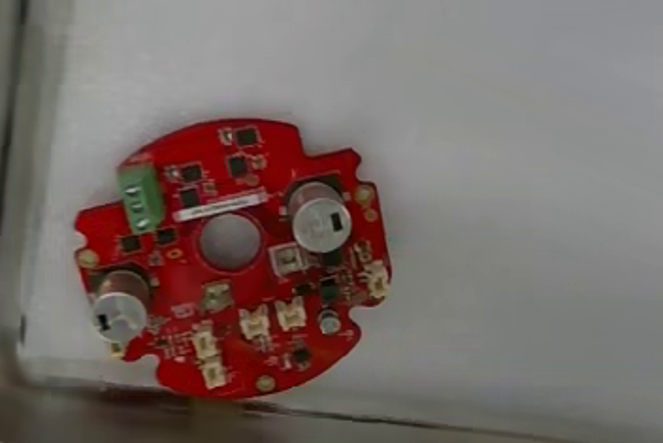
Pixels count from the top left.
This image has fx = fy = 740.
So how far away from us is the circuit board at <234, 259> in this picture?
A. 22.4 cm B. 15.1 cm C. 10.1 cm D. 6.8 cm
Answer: A. 22.4 cm
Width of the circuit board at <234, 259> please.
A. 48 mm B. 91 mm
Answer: B. 91 mm
